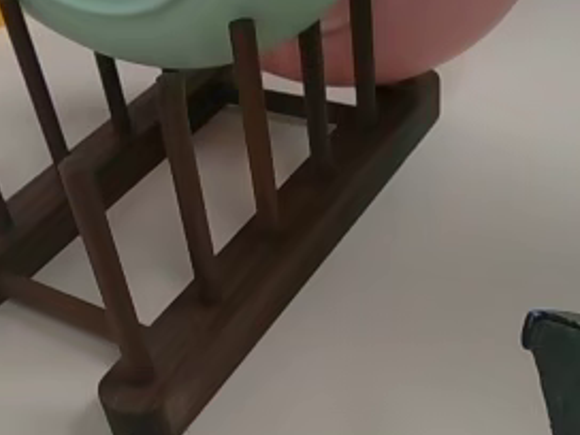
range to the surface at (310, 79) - 283mm
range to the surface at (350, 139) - 324mm
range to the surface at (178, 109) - 217mm
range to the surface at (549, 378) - 105mm
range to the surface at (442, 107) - 362mm
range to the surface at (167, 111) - 217mm
